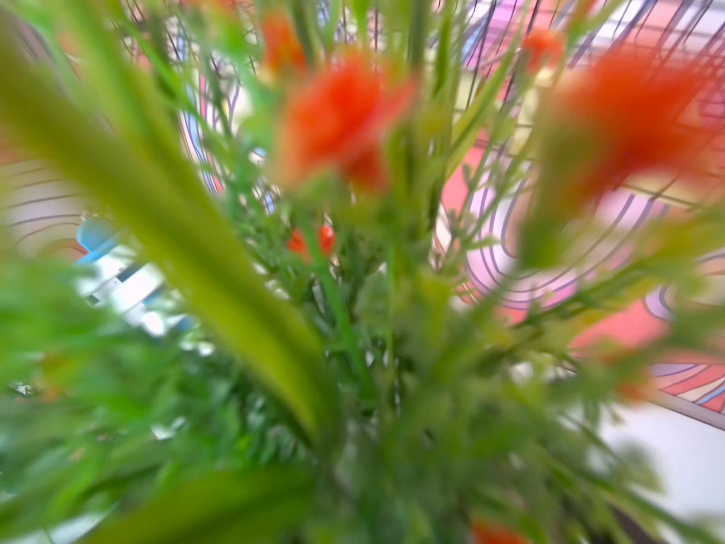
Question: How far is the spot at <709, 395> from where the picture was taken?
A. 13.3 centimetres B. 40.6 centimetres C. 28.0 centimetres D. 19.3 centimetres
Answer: B. 40.6 centimetres

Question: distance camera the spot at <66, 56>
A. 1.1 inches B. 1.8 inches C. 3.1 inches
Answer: C. 3.1 inches

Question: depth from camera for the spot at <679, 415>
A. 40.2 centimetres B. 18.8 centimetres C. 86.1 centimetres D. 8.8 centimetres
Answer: A. 40.2 centimetres

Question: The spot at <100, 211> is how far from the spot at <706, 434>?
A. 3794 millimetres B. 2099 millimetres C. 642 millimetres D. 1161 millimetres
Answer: C. 642 millimetres

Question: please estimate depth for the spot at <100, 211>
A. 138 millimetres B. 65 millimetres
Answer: B. 65 millimetres

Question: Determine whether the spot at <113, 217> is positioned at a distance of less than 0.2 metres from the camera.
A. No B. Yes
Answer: B. Yes

